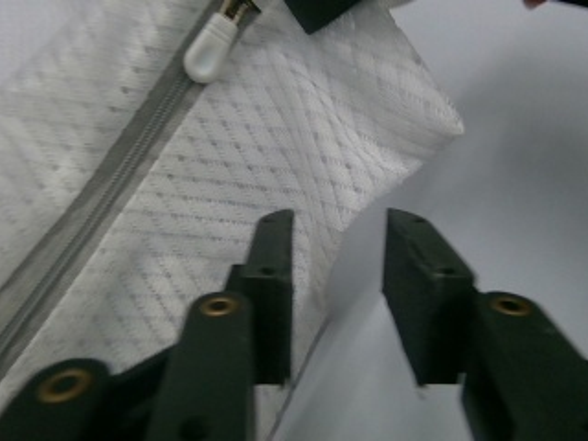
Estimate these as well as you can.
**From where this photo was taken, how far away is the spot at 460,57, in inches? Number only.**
8.3

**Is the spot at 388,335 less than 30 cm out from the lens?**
yes

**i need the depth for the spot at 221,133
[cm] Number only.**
13.2

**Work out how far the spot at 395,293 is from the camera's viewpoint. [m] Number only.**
0.088

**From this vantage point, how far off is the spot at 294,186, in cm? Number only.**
13.3

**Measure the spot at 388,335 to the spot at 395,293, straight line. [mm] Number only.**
44

